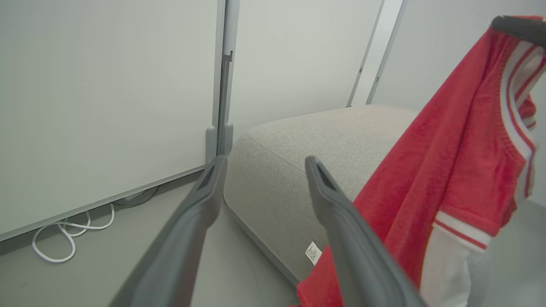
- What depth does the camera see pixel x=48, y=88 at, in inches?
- 16.1 in
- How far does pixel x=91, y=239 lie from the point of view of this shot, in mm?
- 551 mm
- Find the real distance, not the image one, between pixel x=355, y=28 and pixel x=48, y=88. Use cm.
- 127.1 cm
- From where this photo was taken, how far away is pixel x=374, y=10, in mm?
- 1172 mm
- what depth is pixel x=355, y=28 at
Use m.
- 1.120 m
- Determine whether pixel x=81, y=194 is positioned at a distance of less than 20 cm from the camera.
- no
